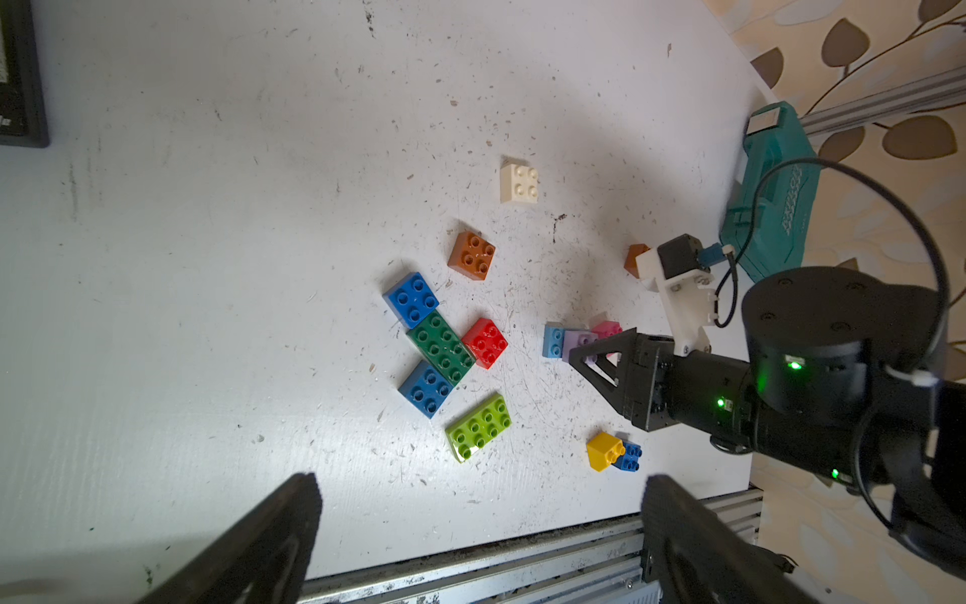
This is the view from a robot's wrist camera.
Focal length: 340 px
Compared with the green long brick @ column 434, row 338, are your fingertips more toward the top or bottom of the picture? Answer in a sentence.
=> The fingertips are nearer the bottom of the picture than the green long brick @ column 434, row 338.
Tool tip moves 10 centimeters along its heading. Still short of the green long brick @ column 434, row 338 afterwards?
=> Yes.
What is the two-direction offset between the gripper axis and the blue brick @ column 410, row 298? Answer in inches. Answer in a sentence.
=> In gripper coordinates, pointing the fingers straight at the blue brick @ column 410, row 298 calls for a shift of 2.2 inches to the left and 1.2 inches down.
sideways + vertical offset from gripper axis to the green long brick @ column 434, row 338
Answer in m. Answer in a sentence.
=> The in-plane displacement from the gripper axis to the green long brick @ column 434, row 338 amounts to 0.040 meters to the left and 0.068 meters down.
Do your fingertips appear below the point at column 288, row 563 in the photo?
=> No.
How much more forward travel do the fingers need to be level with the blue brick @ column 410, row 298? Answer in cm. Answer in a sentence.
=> Along the tool axis, the blue brick @ column 410, row 298 sits beyond the tool tip by 17.6 centimeters.
